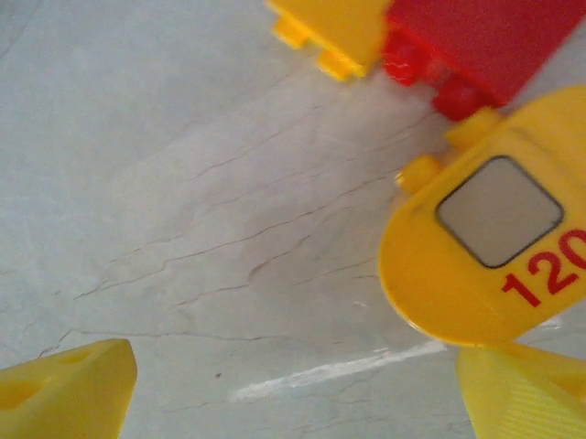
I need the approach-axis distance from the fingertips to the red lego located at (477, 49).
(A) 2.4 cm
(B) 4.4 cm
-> A
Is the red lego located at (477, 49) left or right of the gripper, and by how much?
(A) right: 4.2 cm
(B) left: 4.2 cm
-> A
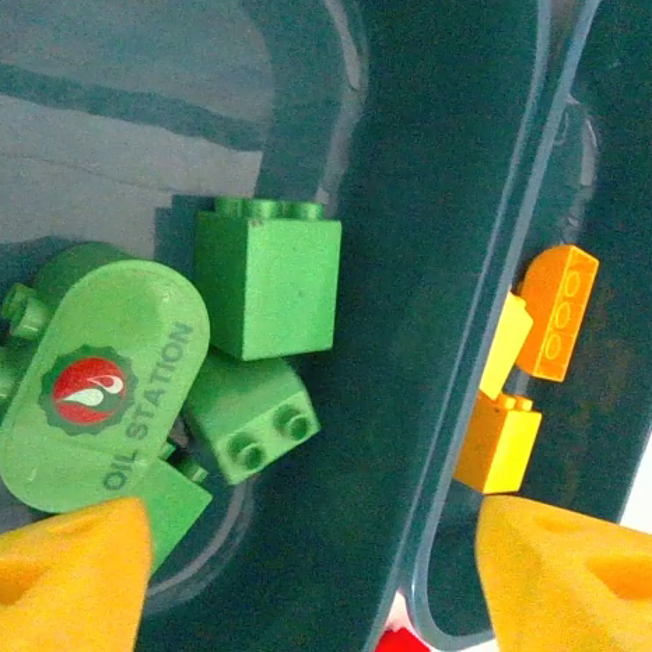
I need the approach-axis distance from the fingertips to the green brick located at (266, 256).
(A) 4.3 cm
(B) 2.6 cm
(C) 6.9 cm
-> C
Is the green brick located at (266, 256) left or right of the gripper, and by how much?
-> left: 1.2 cm
